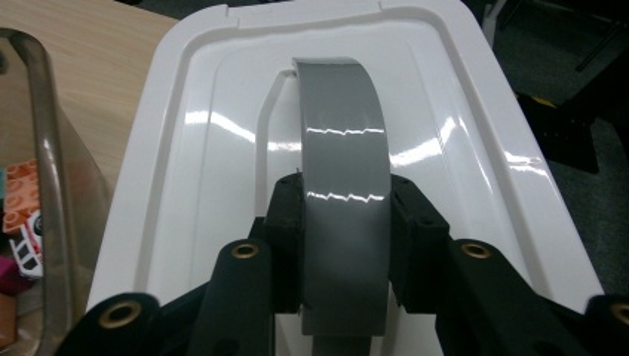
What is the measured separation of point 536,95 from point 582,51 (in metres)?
0.54

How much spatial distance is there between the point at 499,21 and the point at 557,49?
32.5 cm

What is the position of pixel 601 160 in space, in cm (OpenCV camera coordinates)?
(113.0, -6.5, 125.8)

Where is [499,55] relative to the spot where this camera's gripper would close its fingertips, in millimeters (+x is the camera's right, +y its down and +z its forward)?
(903, -608, 1465)

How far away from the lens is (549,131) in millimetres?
1312

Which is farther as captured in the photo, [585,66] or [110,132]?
[585,66]

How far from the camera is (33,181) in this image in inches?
10.34

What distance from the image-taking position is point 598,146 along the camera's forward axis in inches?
51.29

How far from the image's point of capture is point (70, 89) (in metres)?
0.35

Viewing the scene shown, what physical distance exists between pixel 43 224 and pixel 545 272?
196 millimetres

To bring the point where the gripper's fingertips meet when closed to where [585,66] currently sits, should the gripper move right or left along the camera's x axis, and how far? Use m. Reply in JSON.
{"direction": "right", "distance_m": 1.331}

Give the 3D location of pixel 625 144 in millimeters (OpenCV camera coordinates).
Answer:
(1275, -135, 1314)

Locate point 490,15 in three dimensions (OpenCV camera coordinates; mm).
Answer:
(928, -853, 1684)

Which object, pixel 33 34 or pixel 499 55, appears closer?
pixel 33 34

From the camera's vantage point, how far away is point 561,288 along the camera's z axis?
9.2 cm

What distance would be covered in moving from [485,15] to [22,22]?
6.429 feet

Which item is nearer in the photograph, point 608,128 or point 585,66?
point 608,128

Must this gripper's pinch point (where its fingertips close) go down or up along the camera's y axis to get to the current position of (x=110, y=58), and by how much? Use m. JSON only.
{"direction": "up", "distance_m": 0.150}

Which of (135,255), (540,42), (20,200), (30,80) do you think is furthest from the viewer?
(540,42)

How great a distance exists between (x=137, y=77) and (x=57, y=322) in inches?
12.63

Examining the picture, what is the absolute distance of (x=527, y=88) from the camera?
1.47 m

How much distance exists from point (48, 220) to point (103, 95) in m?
0.26

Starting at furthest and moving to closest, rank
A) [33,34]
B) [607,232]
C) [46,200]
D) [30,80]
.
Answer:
[607,232], [33,34], [30,80], [46,200]

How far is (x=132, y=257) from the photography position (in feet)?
0.33

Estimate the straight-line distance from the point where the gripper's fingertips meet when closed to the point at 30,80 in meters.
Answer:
0.20

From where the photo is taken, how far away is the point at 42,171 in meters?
0.16

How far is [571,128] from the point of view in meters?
1.33
